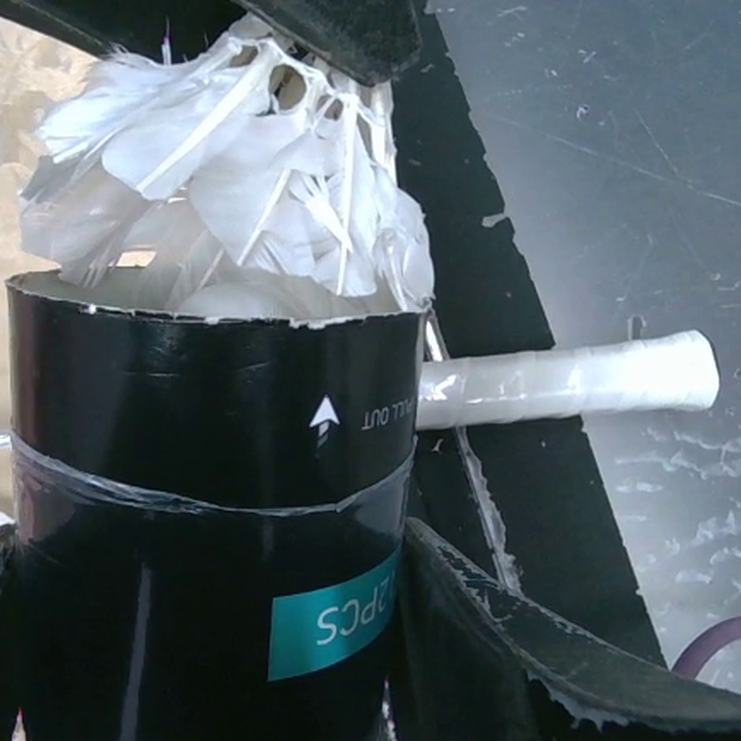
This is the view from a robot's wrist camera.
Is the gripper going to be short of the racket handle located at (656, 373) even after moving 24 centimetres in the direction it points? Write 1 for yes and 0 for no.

0

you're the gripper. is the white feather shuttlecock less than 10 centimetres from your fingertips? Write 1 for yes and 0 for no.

1

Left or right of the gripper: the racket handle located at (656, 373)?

Right

